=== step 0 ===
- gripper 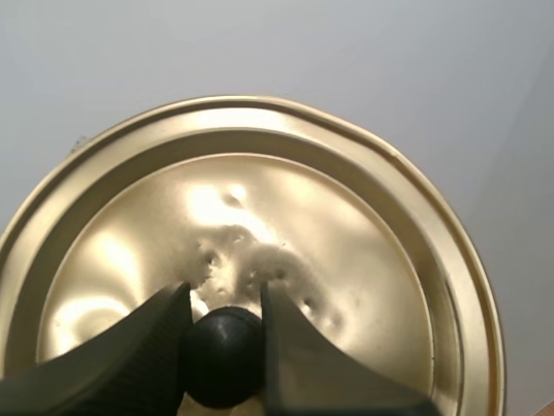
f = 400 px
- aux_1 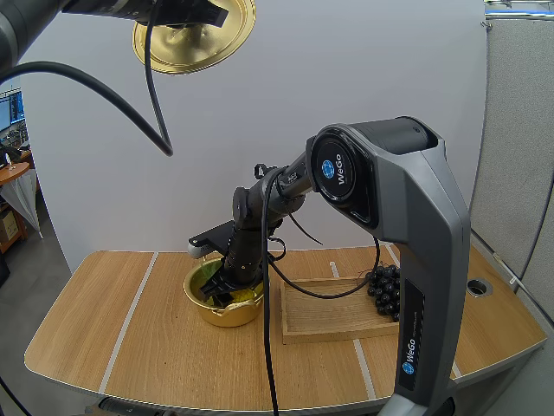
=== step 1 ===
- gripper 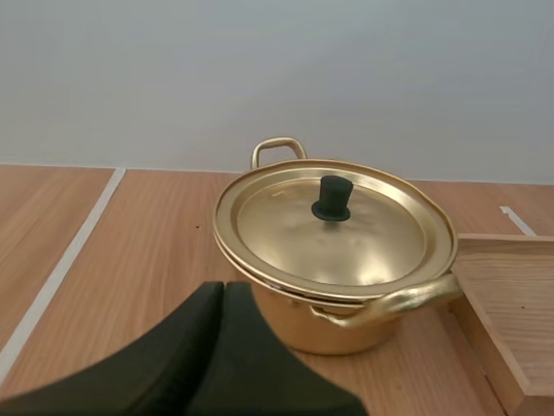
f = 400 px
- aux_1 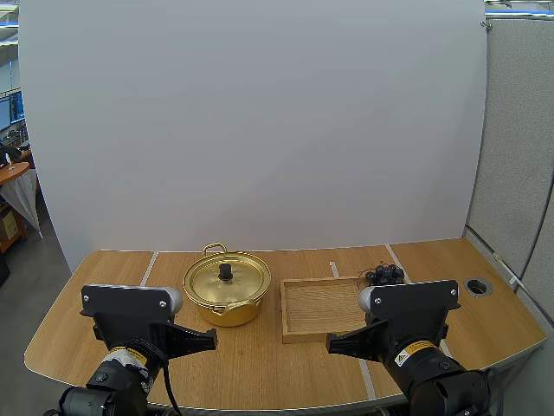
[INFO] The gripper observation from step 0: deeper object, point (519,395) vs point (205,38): point (519,395)
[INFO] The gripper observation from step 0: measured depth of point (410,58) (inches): 16.2
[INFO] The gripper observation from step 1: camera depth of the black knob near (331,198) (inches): 10.7
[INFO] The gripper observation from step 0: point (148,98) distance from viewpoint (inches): 15.1
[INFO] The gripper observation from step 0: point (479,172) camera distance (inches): 18.0
